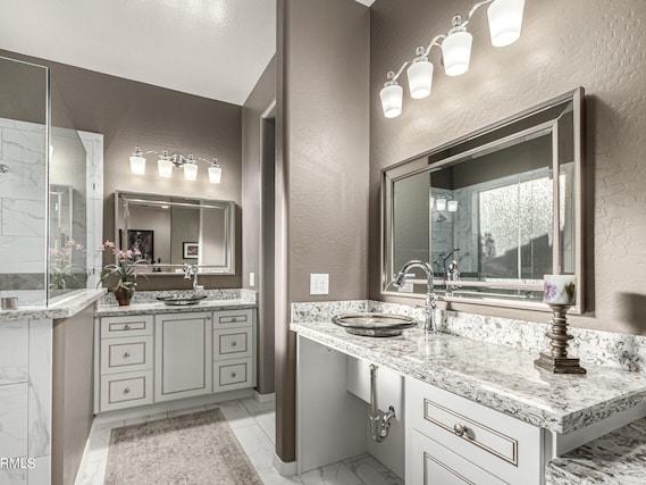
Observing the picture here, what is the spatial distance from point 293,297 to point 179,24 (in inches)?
83.9

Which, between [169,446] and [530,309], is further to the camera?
[169,446]

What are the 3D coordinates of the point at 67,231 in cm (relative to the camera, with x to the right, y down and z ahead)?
(-144, -6, 193)

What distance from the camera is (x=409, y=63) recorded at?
1.89 metres

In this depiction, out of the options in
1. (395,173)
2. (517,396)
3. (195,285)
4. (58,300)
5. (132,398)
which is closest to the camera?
(517,396)

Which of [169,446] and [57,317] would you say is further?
[169,446]

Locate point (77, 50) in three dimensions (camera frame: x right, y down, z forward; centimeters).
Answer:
(-197, -154, 274)

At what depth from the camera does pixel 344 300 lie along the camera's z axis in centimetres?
207

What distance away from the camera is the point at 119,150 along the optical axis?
3076mm

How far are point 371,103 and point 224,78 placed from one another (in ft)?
5.56

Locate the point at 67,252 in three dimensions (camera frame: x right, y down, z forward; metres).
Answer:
(-1.42, 0.06, 1.90)

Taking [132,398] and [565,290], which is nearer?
[565,290]

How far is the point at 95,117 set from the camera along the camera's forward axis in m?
2.99

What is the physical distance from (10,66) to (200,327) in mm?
2024

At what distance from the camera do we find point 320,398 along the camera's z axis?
192cm

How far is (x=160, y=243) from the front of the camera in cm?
319

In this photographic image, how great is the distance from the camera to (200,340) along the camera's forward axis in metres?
2.84

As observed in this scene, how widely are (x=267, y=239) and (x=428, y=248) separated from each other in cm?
164

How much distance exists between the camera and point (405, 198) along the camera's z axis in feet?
6.26

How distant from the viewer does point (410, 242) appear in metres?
1.87

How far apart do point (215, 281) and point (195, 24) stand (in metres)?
2.18

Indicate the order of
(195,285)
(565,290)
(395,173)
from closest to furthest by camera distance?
(565,290), (395,173), (195,285)

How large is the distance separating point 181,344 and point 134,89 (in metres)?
2.35
